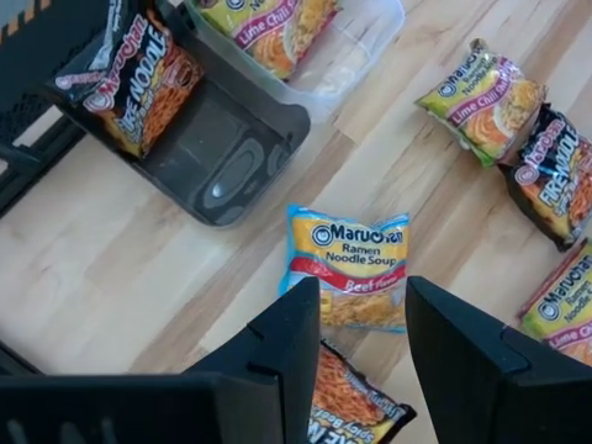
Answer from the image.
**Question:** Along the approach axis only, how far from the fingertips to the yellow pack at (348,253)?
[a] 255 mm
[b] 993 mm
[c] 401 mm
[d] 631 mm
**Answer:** a

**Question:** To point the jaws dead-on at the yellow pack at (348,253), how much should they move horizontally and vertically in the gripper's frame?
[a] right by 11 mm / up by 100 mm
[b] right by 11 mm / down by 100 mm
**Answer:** b

